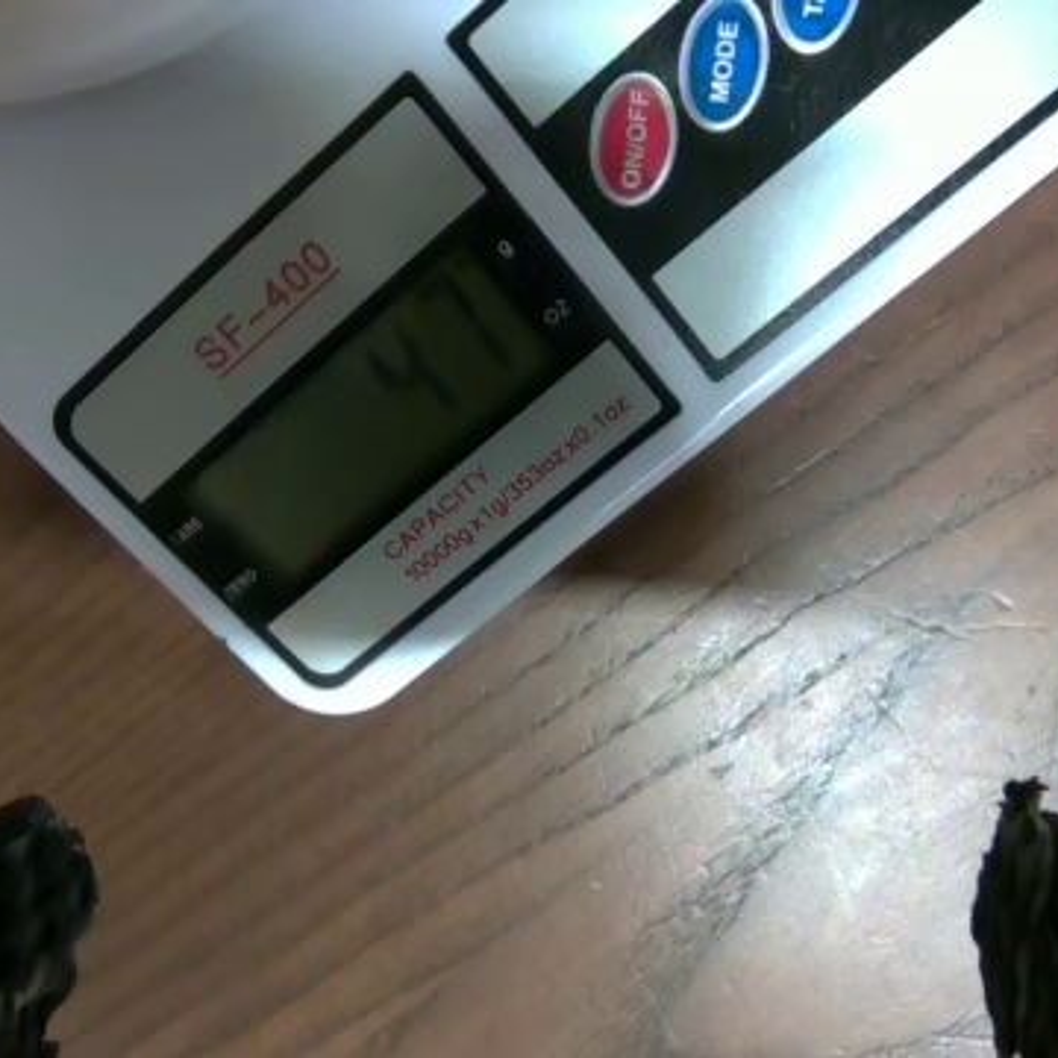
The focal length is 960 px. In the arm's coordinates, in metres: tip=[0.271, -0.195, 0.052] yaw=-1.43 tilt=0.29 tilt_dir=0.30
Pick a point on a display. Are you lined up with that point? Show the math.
Display: pixel (436, 368)
Going straight down, the gripper lands at: (552, 671)
Offset right in the image ≈ -0.015 m
Offset up in the image ≈ 0.049 m
Image right, in the arm's axes = (cos(yaw), sin(yaw)) = (cos(-1.43), sin(-1.43)) = (0.140, -0.990)
Image up, in the arm's axes = (-sin(yaw), cos(yaw)) = (0.990, 0.140)
Move = offset right * image right + offset up * image up = -0.015 * (0.140, -0.990) + 0.049 * (0.990, 0.140) = (0.046, 0.022) m
Goal = tip + move = (0.271, -0.195) + (0.046, 0.022) = (0.317, -0.173) m
Distance to move = sqrt(0.046^2 + 0.022^2) = 0.051 m
Lined up (within 0.02 m)? 0.051 >= 0.02, so no
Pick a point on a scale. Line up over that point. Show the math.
Scale: pixel (365, 280)
Going straight down, the gripper lands at: (552, 671)
Offset right in the image ≈ -0.024 m
Offset up in the image ≈ 0.060 m
Image right, in the arm's axes = (cos(yaw), sin(yaw)) = (cos(-1.43), sin(-1.43)) = (0.140, -0.990)
Image up, in the arm's axes = (-sin(yaw), cos(yaw)) = (0.990, 0.140)
Move = offset right * image right + offset up * image up = -0.024 * (0.140, -0.990) + 0.060 * (0.990, 0.140) = (0.056, 0.032) m
Goal = tip + move = (0.271, -0.195) + (0.056, 0.032) = (0.327, -0.163) m
Distance to move = sqrt(0.056^2 + 0.032^2) = 0.064 m
Lined up already (within 0.02 m)? 0.064 >= 0.02, so no
